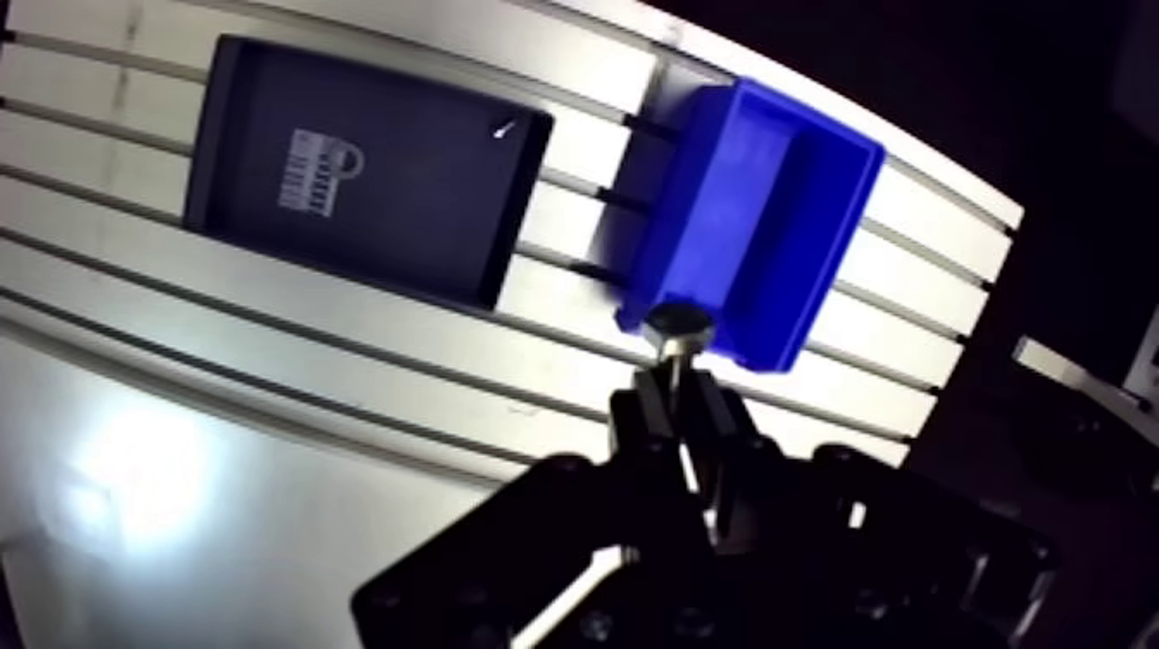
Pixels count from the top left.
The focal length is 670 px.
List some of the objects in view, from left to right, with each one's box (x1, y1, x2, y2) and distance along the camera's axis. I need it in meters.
1. black plastic tray: [183, 36, 552, 309], 0.392 m
2. blue plastic bin: [617, 79, 885, 371], 0.424 m

